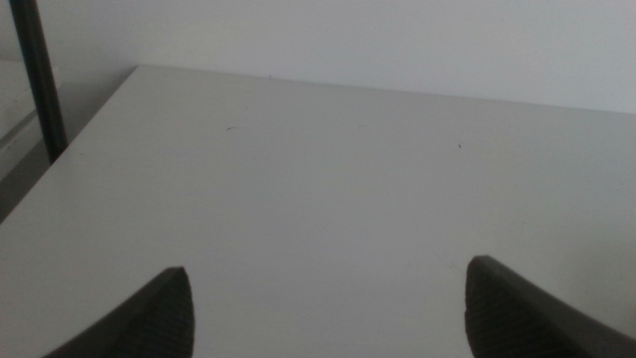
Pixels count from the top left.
**Left/right offset of the dark vertical pole @ column 43, row 74 with respect to the end effector? (Unit: millimetres)**
For the dark vertical pole @ column 43, row 74: 241 mm to the left.

**In this wrist-cam shot, should you move up or down to point straight at the dark vertical pole @ column 43, row 74?**
Up.

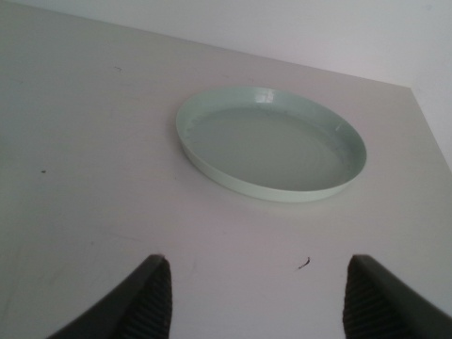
**Left/right offset of the mint green bowl @ column 267, row 141 with respect to the end effector? (Unit: millimetres)**
For the mint green bowl @ column 267, row 141: 23 mm to the right.

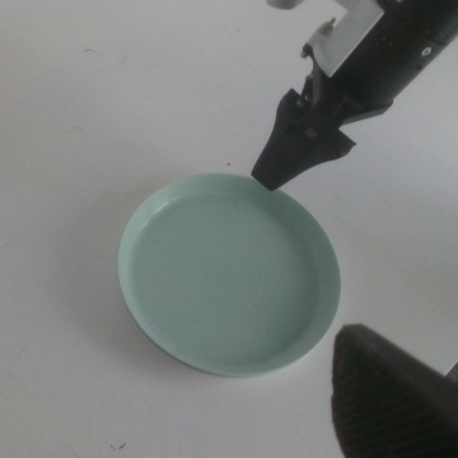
**Left/right offset of the mint green bowl @ column 228, row 266 with respect to the end effector? (Unit: millimetres)**
For the mint green bowl @ column 228, row 266: 73 mm to the right.

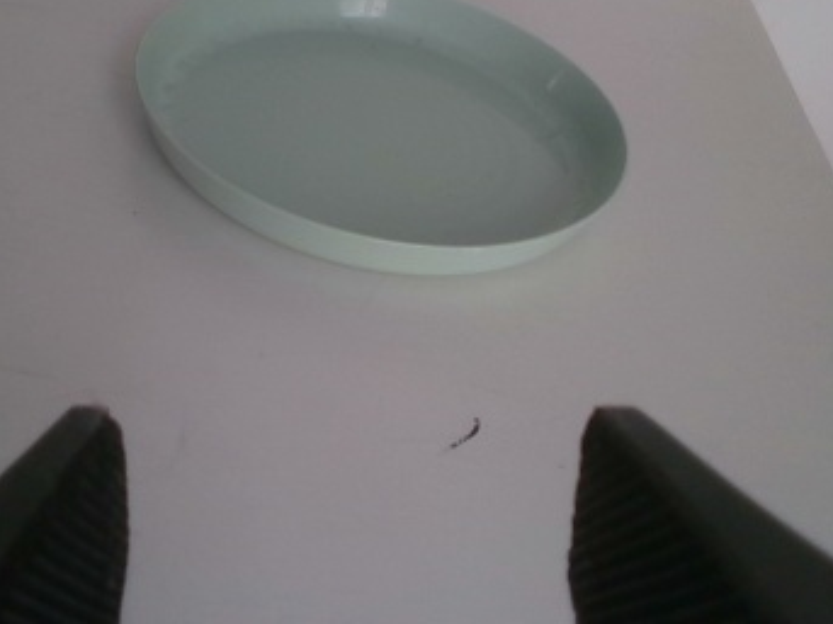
**Left/right offset of the mint green bowl @ column 375, row 122 with respect to the end effector? (Unit: millimetres)**
For the mint green bowl @ column 375, row 122: 22 mm to the right.

